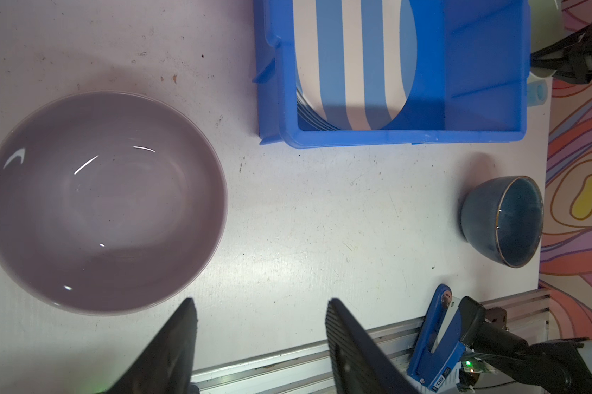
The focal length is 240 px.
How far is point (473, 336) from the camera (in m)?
0.359
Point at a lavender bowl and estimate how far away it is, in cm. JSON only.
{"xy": [105, 203], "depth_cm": 22.6}
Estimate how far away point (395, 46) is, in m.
0.295
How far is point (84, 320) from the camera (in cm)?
22.4
